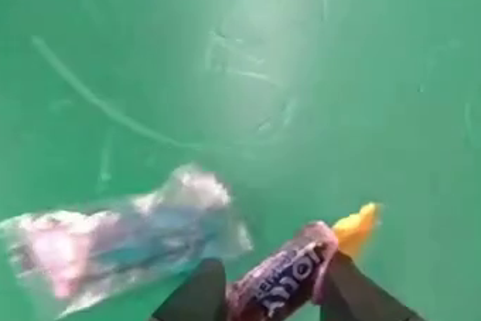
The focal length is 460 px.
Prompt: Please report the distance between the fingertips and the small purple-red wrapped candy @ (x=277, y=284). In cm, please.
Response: 0.8 cm

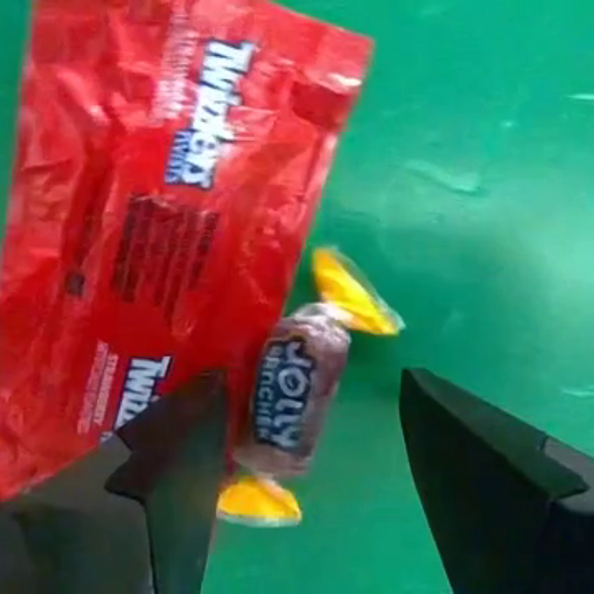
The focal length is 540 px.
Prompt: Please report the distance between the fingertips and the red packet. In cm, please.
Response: 4.7 cm

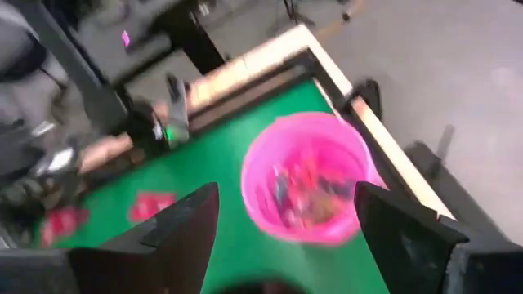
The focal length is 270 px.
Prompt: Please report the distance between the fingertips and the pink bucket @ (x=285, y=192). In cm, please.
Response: 25.2 cm

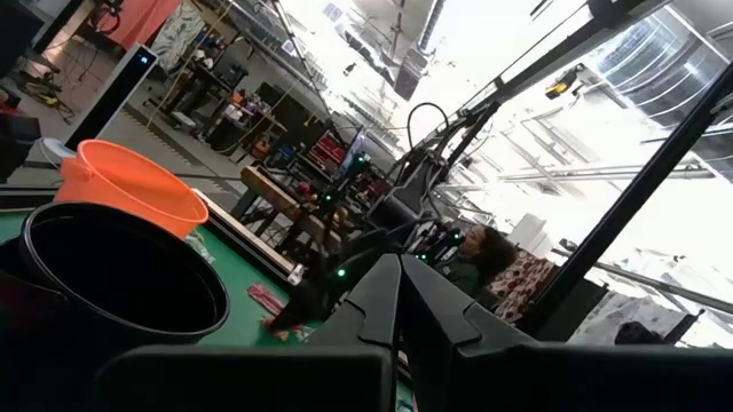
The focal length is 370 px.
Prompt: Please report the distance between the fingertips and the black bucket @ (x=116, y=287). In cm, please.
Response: 32.4 cm

